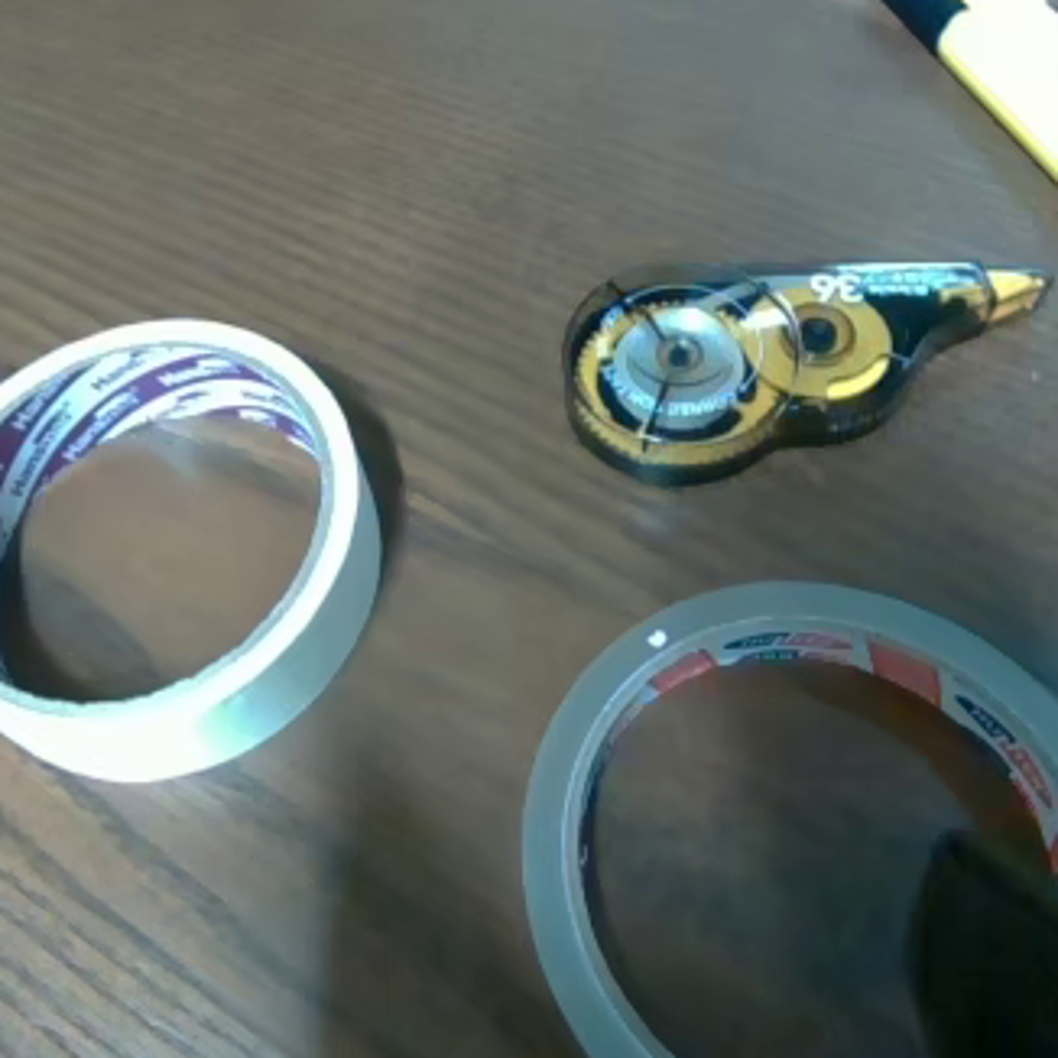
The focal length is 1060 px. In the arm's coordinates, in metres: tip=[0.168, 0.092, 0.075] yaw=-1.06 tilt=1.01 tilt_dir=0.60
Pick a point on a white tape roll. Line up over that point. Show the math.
White tape roll: at (173, 368)
Spot straight below the gripper: (484, 998)
Gap right in the image ≈ -0.062 m
Gap up in the image ≈ 0.122 m
Image right, in the arm's axes = (cos(yaw), sin(yaw)) = (cos(-1.06), sin(-1.06)) = (0.489, -0.872)
Image up, in the arm's axes = (-sin(yaw), cos(yaw)) = (0.872, 0.489)
Move = gap right × image right + gap up × image up = -0.062 × (0.489, -0.872) + 0.122 × (0.872, 0.489) = (0.076, 0.114) m
Target = tip + move = (0.168, 0.092) + (0.076, 0.114) = (0.244, 0.206) m
Length of the move = √(0.076² + 0.114²) = 0.137 m
Already lined up (within 0.02 m)? 0.137 ≥ 0.02, so no
